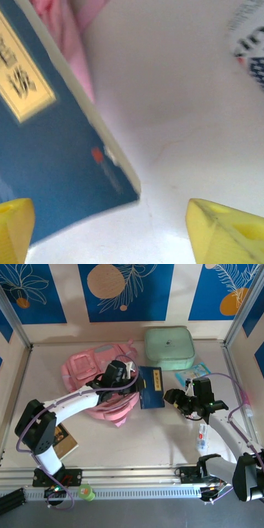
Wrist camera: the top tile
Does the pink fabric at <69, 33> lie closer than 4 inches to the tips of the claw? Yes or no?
no
